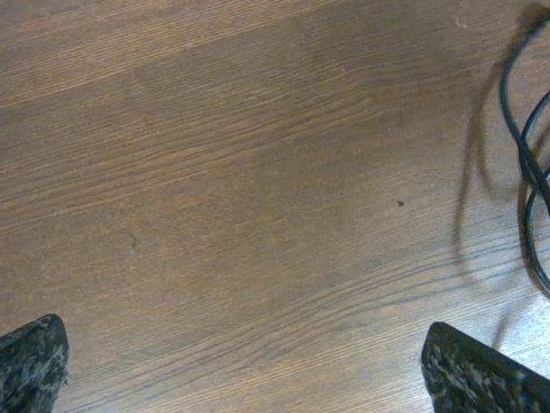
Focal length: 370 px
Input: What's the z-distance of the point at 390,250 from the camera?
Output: About 32.6 centimeters.
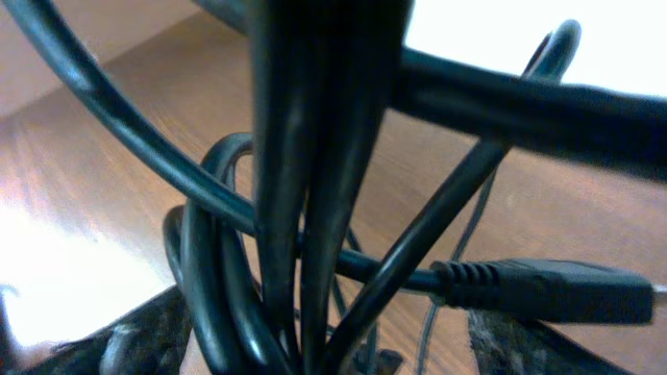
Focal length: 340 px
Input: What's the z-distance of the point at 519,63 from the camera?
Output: About 49.6 centimeters.
